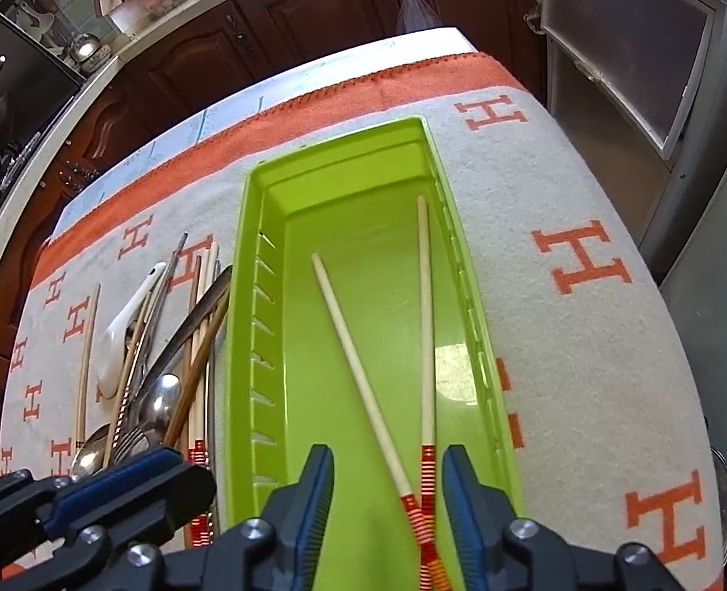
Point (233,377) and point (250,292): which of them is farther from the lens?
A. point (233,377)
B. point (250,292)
B. point (250,292)
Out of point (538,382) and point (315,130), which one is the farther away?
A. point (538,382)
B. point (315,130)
B. point (315,130)
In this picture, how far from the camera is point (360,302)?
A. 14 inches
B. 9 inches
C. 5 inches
B. 9 inches
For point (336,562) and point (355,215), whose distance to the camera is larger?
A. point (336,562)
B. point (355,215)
B. point (355,215)
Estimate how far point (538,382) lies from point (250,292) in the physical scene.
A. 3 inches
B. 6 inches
B. 6 inches
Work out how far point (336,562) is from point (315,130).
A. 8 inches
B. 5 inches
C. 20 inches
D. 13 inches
D. 13 inches
